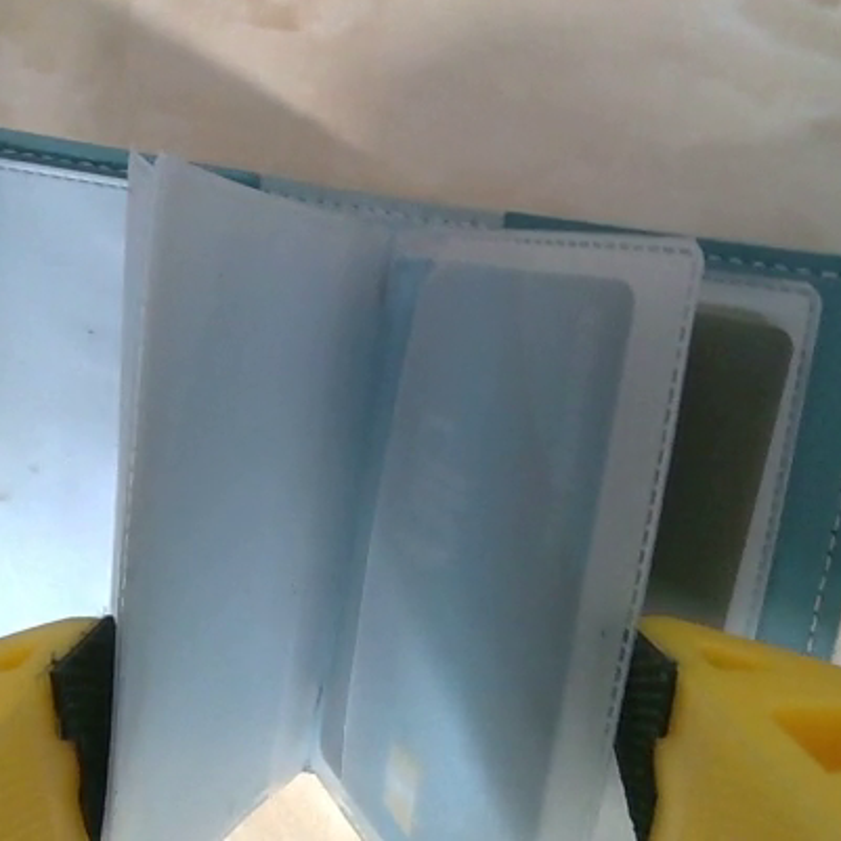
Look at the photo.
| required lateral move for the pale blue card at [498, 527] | right |
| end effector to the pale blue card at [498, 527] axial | 1 cm |
